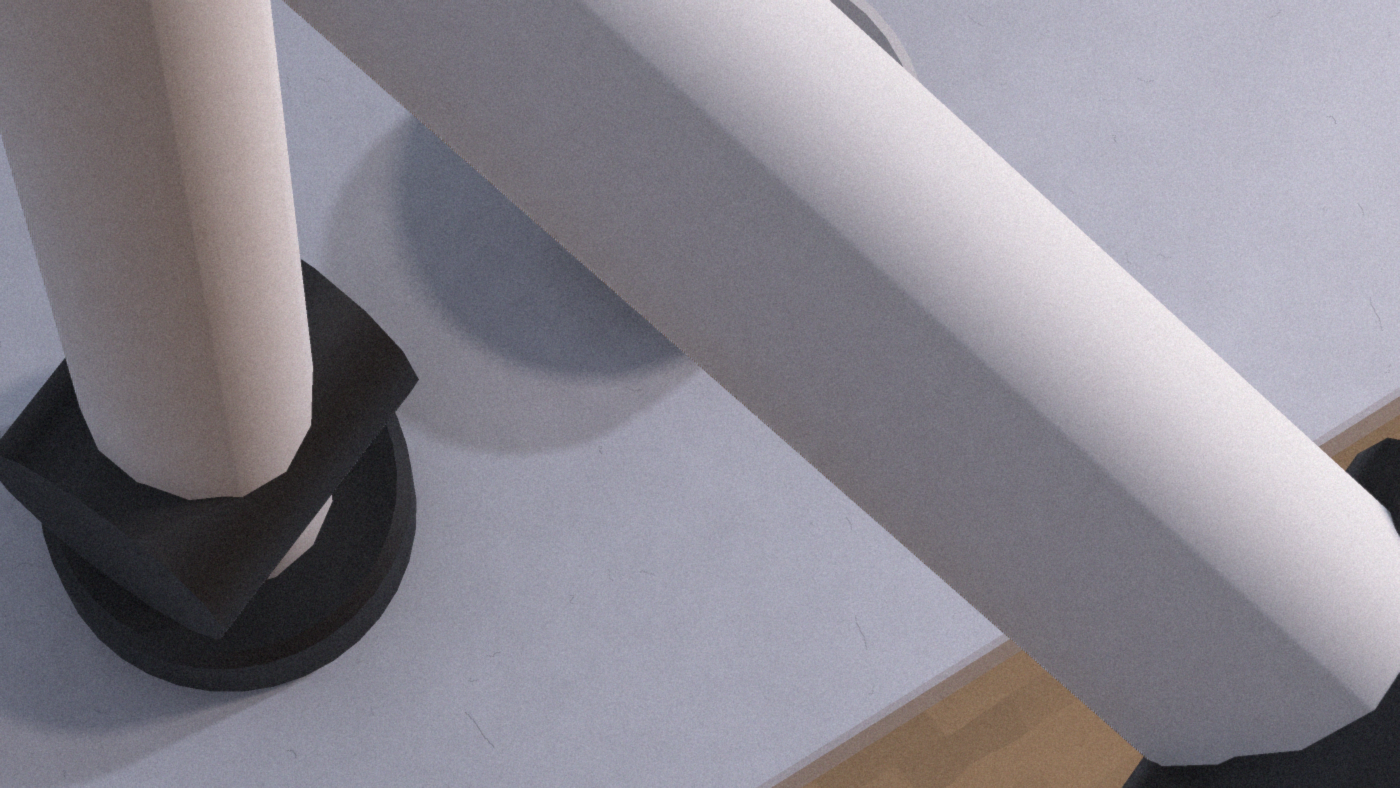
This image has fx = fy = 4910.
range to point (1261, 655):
87 cm.
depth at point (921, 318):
84 cm.
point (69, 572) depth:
142 cm.
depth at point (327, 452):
135 cm.
